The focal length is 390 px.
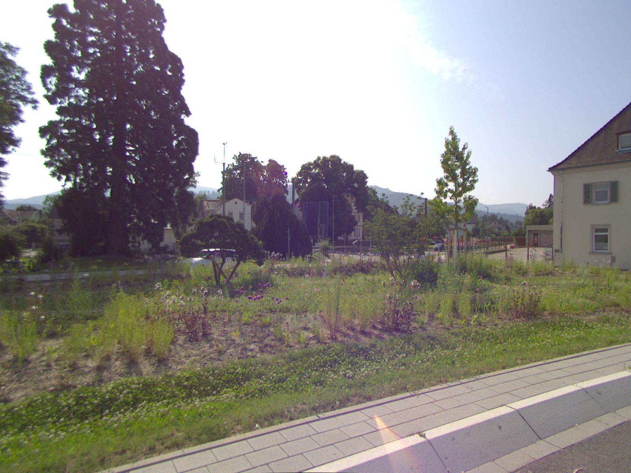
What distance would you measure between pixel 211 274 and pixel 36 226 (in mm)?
77723

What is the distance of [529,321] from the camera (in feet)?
23.0

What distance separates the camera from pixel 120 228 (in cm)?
3408

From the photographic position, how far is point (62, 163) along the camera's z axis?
1255 inches

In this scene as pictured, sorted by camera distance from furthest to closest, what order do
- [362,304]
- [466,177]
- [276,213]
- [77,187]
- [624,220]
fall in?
[276,213] > [77,187] > [624,220] > [466,177] > [362,304]

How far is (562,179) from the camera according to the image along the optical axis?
3534 centimetres

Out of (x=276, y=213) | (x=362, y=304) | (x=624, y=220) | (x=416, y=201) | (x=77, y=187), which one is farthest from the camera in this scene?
(x=276, y=213)

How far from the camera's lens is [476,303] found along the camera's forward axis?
8495 mm

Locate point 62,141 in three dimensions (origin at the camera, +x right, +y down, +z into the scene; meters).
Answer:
(-20.02, -7.22, 30.58)

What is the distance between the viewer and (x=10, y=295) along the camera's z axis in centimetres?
960

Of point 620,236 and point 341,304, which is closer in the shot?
point 341,304

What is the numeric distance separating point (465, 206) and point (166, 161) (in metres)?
30.2

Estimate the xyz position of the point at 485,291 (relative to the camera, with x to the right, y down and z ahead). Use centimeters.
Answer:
(408, 128, 936)

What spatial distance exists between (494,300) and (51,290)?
1082cm

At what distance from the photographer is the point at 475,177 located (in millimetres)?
16629

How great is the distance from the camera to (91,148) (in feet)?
100

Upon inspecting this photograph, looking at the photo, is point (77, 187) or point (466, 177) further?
point (77, 187)

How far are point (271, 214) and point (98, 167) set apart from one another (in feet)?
57.8

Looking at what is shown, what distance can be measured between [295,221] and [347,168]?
127ft

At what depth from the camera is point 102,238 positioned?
33.2 m

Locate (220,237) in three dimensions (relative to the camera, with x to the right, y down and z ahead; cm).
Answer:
(-291, 4, 1184)

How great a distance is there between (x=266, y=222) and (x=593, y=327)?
123 feet

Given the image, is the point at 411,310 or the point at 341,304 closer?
the point at 341,304
